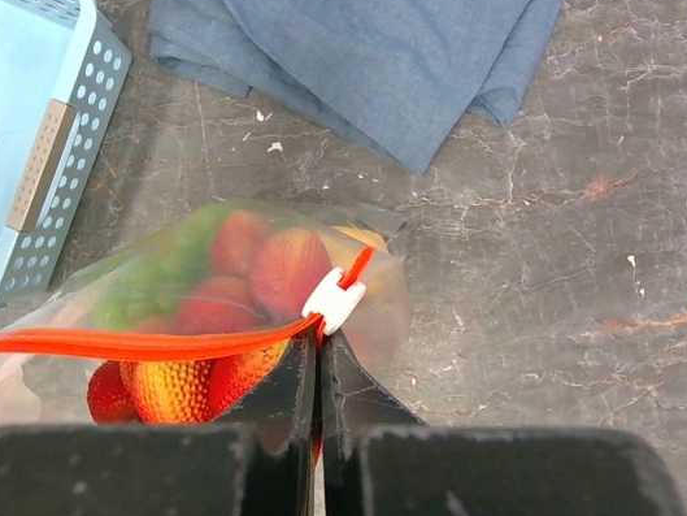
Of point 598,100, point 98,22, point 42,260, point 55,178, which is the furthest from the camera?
point 598,100

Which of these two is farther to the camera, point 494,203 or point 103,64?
point 494,203

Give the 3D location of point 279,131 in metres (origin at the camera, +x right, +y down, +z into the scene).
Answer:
(-0.046, -0.090, 0.366)

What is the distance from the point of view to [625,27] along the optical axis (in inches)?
14.24

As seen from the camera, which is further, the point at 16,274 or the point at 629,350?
the point at 629,350

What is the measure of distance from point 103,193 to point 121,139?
4.1 cm

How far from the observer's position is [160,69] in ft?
1.200

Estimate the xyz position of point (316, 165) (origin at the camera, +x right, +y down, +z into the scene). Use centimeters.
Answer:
(-2.0, -6.6, 36.7)

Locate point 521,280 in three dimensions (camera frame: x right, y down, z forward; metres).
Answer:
(0.127, 0.016, 0.367)

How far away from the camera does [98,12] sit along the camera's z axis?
0.937 ft

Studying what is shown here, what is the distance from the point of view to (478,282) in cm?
36.8

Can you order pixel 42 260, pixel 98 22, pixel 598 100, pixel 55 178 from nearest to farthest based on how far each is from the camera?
pixel 98 22, pixel 55 178, pixel 42 260, pixel 598 100

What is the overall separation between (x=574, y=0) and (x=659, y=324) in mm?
236

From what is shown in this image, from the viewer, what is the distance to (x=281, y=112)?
366 millimetres

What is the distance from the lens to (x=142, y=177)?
1.208 ft

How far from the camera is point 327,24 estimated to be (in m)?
0.339

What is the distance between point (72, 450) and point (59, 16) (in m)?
0.396

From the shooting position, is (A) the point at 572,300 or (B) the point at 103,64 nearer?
(B) the point at 103,64

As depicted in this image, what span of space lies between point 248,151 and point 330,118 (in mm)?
63

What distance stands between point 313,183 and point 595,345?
0.768ft

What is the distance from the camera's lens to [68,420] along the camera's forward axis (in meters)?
0.373

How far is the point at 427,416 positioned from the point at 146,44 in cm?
34.0

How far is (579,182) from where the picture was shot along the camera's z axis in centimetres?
36.5
